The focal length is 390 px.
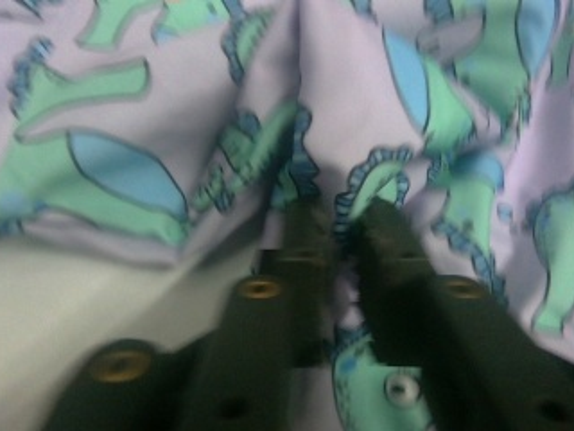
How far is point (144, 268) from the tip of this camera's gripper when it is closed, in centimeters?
5.6

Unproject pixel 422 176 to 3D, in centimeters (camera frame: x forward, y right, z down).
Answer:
(11.5, 4.0, -1.2)

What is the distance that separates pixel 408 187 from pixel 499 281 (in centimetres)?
3.7

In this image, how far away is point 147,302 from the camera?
0.112 meters

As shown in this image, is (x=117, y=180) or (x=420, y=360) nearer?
(x=420, y=360)

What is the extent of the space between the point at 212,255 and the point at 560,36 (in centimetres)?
15.3

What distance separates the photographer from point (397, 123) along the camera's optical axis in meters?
0.102

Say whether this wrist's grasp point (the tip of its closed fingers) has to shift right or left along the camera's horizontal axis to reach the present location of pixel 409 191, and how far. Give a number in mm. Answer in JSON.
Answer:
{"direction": "right", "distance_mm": 22}

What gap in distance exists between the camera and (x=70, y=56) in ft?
0.393

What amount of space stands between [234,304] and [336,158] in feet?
0.148

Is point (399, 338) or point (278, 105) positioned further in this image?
point (278, 105)

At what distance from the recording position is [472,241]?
0.345ft

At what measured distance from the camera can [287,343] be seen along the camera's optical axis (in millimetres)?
59

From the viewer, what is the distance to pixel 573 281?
0.346ft

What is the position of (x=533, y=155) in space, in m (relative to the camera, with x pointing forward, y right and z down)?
(0.134, 0.087, -0.021)

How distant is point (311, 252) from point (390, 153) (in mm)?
38

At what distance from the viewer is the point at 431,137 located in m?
0.108

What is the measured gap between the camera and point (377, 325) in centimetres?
7.6

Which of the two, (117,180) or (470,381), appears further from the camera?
(117,180)

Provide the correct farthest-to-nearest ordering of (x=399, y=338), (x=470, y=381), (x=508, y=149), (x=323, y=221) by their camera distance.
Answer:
(x=508, y=149)
(x=323, y=221)
(x=399, y=338)
(x=470, y=381)

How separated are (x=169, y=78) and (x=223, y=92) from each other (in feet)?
0.050

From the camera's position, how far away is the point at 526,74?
12.6cm

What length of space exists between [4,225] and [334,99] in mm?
90

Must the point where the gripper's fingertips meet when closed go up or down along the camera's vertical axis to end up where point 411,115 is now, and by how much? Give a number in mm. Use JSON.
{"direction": "up", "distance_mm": 35}

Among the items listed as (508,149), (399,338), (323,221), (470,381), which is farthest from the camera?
(508,149)

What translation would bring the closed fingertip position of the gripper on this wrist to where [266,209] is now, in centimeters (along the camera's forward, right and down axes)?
(0.3, -2.0, -1.0)

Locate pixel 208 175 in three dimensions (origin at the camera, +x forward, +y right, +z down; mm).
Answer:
(109, -22, -11)
